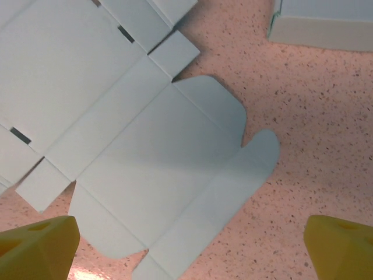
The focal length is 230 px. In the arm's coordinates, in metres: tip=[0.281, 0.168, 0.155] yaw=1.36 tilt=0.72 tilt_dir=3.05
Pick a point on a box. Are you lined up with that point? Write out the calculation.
Box: pixel (326, 21)
Spot straight below the gripper: (206, 211)
Gap right in the image ≈ 0.125 m
Gap up in the image ≈ 0.178 m
Image right, in the arm's axes = (cos(yaw), sin(yaw)) = (cos(1.36), sin(1.36)) = (0.209, 0.978)
Image up, in the arm's axes = (-sin(yaw), cos(yaw)) = (-0.978, 0.209)
Move = gap right * image right + gap up * image up = 0.125 * (0.209, 0.978) + 0.178 * (-0.978, 0.209) = (-0.148, 0.159) m
Target = tip + move = (0.281, 0.168) + (-0.148, 0.159) = (0.133, 0.327) m
Length of the move = sqrt((-0.148)^2 + 0.159^2) = 0.217 m
Lined up (within 0.02 m)? 0.217 >= 0.02, so no
